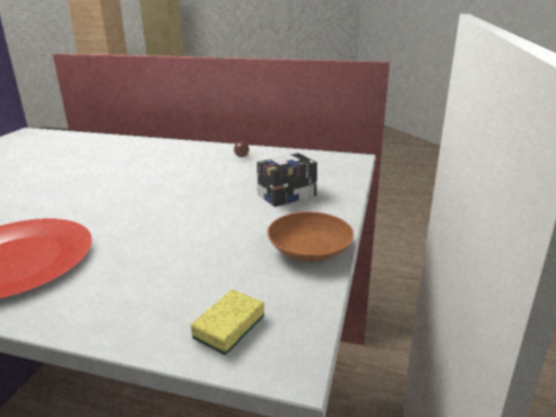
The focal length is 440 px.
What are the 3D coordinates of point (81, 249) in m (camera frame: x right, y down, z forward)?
(-0.330, 0.068, 0.744)

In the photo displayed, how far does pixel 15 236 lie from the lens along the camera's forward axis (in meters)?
0.796

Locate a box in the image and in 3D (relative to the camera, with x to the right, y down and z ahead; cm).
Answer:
(287, 179), at (1.9, -6.0, 89.1)

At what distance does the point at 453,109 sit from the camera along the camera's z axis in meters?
0.939

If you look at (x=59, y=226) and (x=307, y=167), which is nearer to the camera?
(x=59, y=226)

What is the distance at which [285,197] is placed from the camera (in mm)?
906

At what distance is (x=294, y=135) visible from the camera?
1.436 m

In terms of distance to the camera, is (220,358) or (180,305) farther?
(180,305)

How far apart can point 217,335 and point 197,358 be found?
3.7 centimetres

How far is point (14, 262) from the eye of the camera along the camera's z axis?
0.725 metres

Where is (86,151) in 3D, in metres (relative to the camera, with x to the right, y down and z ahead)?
(-0.535, -0.158, 1.222)

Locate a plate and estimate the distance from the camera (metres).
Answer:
[6,260], 0.731 metres

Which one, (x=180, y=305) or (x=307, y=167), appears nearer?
(x=180, y=305)

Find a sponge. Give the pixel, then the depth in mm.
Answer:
(227, 321), 565 mm

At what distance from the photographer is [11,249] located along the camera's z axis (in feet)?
2.502

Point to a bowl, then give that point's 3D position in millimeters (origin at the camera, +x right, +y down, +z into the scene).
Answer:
(310, 235), at (58, 48, 794)

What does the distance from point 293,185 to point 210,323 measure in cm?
41.0

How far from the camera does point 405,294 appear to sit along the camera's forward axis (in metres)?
2.024

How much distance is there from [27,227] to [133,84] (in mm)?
834

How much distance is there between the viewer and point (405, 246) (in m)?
2.381

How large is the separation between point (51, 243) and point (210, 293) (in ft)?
1.083
